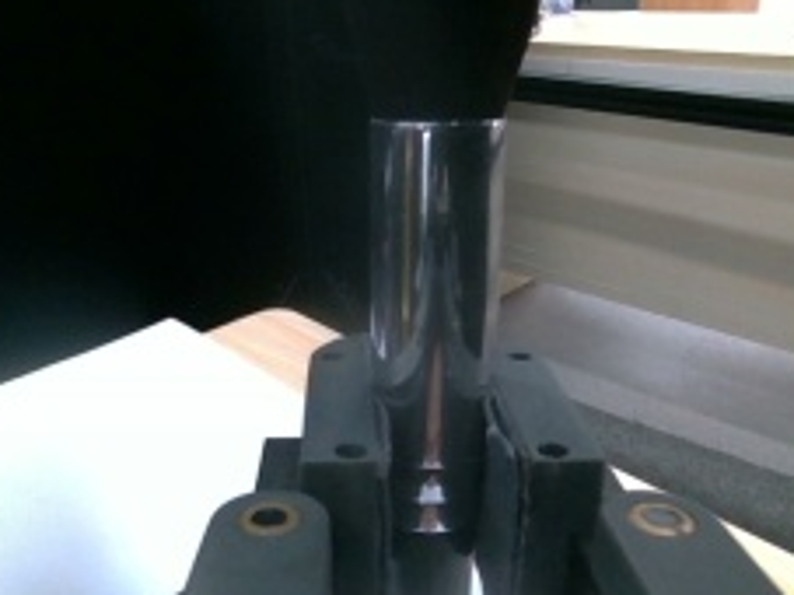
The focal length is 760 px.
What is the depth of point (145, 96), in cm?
131.3
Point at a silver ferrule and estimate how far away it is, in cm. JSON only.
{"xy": [438, 155], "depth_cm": 7.5}
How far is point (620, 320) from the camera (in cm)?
197.1
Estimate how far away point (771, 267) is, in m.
1.287
